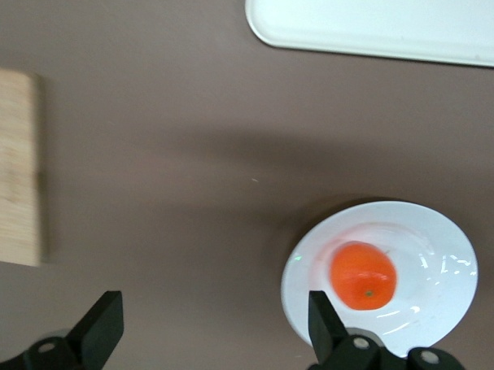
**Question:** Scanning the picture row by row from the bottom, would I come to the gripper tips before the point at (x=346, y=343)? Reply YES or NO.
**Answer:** NO

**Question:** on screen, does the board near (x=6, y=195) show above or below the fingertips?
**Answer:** above

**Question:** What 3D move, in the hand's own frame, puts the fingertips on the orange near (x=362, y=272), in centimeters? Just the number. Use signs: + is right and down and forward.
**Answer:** 15.0, 5.9, 18.0

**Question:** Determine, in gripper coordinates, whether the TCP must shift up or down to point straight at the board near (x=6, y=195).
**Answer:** up

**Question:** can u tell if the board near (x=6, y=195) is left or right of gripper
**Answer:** left

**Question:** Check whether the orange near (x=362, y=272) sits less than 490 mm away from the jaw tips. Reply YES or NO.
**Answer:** YES

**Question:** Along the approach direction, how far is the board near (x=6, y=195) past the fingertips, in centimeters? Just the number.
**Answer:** 21.1

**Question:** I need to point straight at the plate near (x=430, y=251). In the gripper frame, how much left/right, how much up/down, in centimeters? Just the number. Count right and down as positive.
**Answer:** 24.1, 4.3

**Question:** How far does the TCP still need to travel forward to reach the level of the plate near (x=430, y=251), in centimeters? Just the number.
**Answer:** 20.6

